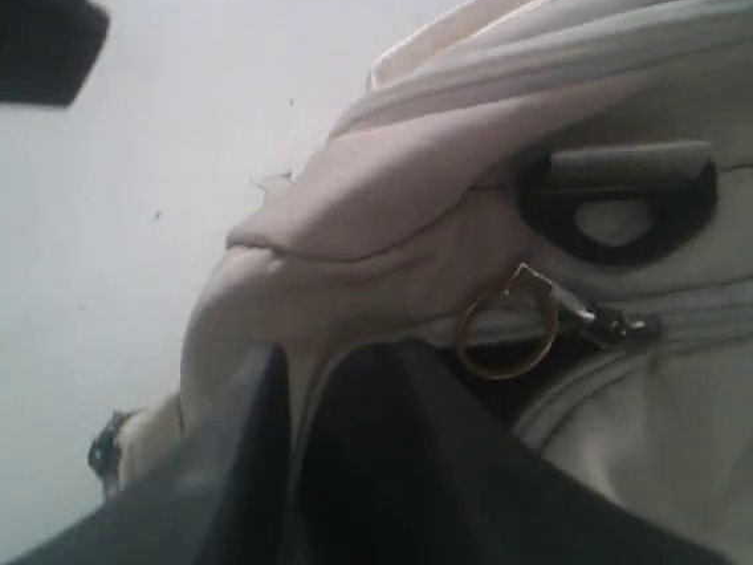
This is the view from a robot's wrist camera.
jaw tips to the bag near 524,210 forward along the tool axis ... 71 mm
